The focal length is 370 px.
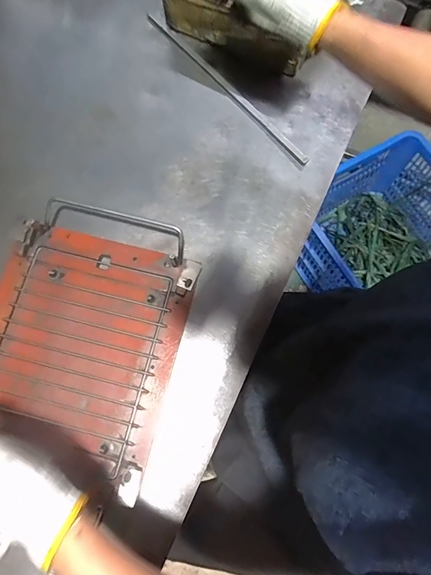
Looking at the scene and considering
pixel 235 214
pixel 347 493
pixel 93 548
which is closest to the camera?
pixel 347 493

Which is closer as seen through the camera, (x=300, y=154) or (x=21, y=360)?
(x=21, y=360)

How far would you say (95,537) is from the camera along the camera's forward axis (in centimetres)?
31.0

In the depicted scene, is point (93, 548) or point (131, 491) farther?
point (131, 491)

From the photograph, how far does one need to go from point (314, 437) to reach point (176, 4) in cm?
59.5

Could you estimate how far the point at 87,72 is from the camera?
58.3 cm

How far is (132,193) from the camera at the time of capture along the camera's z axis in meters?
0.516

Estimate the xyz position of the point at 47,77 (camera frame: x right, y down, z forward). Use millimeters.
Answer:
(-261, -326, 581)

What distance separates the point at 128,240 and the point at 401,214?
1.006 meters

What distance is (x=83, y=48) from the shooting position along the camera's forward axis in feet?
1.970

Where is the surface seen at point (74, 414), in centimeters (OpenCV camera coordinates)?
(-16.6, 14.9, 43.8)

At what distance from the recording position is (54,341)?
458 mm

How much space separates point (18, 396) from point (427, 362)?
0.429 m

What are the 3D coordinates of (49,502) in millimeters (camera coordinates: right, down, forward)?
(-142, 184, 319)

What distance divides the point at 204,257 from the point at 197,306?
0.223 feet

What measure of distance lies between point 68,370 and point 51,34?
554 millimetres

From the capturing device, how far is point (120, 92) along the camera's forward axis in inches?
22.35

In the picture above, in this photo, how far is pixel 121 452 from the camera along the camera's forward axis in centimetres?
42.9

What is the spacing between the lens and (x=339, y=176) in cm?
105.9

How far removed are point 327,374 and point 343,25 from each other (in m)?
0.347

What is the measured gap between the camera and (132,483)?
16.08 inches

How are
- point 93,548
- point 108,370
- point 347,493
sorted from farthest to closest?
point 108,370, point 93,548, point 347,493

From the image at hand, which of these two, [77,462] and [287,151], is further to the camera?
[287,151]
